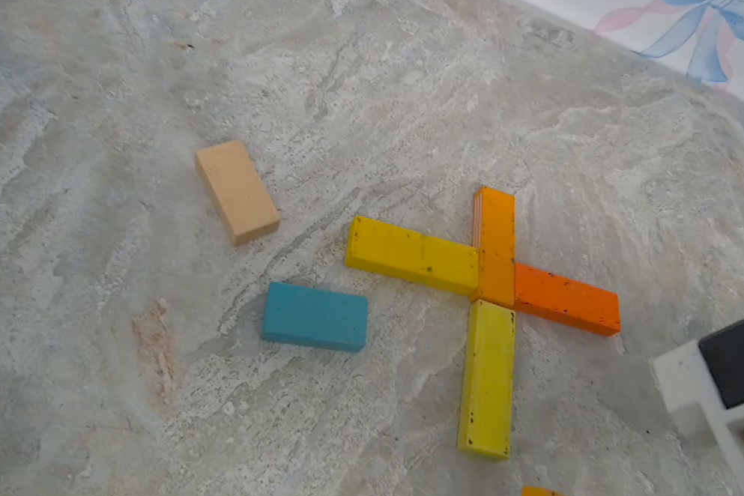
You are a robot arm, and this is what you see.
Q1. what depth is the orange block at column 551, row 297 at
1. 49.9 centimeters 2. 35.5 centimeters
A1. 2.

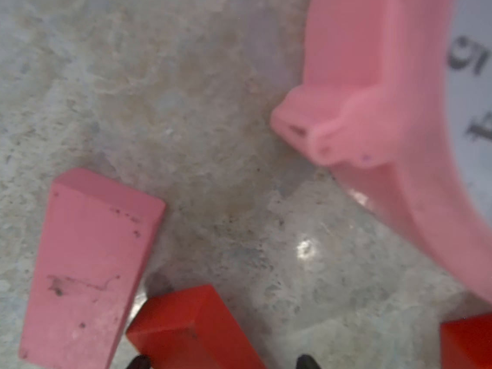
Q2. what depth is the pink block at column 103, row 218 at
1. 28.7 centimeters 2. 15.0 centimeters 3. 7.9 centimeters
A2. 3.

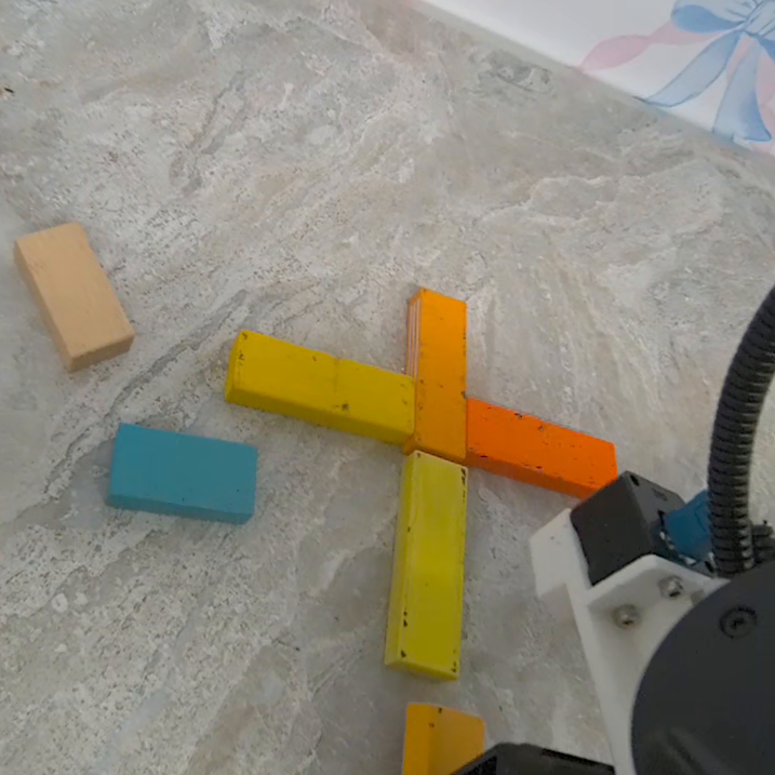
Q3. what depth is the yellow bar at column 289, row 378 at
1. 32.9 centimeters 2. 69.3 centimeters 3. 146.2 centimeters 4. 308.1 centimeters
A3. 1.

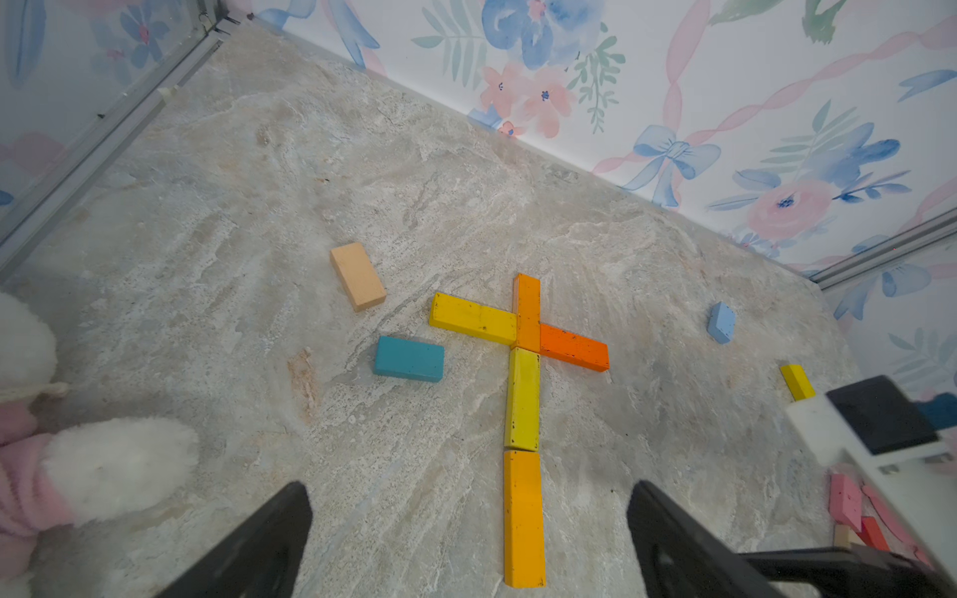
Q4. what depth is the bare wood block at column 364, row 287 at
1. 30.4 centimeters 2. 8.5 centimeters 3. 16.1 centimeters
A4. 1.

